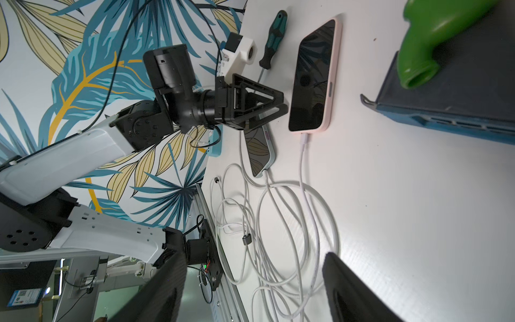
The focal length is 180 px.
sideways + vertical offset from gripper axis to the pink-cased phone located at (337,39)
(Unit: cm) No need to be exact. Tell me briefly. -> Go 11 cm to the right and 11 cm up.
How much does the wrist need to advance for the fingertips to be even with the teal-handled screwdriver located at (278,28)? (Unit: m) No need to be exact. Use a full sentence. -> The approach depth from the fingertips to the teal-handled screwdriver located at (278,28) is about 0.36 m.
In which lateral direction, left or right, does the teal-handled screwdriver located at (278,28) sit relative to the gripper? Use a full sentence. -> The teal-handled screwdriver located at (278,28) lies to the gripper's right.
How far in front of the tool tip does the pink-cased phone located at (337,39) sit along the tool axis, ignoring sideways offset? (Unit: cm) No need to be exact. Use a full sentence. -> The approach depth from the fingertips to the pink-cased phone located at (337,39) is about 23 cm.
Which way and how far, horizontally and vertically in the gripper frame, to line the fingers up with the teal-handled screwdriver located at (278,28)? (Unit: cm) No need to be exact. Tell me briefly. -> It's 4 cm to the right and 14 cm up.
